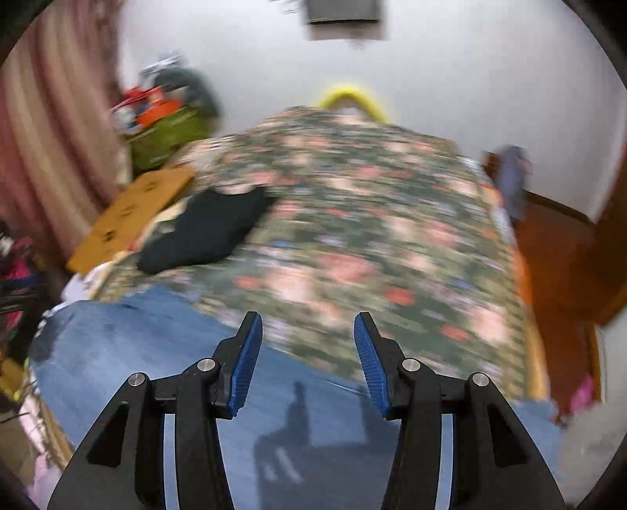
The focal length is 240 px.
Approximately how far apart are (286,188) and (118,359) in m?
0.473

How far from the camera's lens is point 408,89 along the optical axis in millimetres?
1010

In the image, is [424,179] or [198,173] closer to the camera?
[424,179]

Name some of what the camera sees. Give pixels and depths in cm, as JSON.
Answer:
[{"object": "floral bed", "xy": [372, 235], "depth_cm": 37.4}, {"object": "jeans", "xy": [164, 353], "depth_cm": 21.6}]

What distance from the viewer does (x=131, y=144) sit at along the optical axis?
122.5 cm

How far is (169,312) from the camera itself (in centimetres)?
24.1

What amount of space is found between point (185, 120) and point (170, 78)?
346 mm

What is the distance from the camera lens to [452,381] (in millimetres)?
66

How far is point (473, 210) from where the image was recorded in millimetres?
362

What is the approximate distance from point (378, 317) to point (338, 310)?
0.168 feet

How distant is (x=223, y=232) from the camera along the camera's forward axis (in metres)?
0.372

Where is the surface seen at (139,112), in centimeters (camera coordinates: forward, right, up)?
(115.0, -118.1, 105.0)

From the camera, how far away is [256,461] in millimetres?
153

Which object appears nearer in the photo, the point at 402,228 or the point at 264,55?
the point at 402,228

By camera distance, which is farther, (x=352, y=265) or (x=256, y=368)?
(x=352, y=265)

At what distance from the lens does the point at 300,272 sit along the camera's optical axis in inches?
12.26

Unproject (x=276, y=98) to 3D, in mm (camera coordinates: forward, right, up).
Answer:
(1274, -192, 1032)

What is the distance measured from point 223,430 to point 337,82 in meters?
1.531
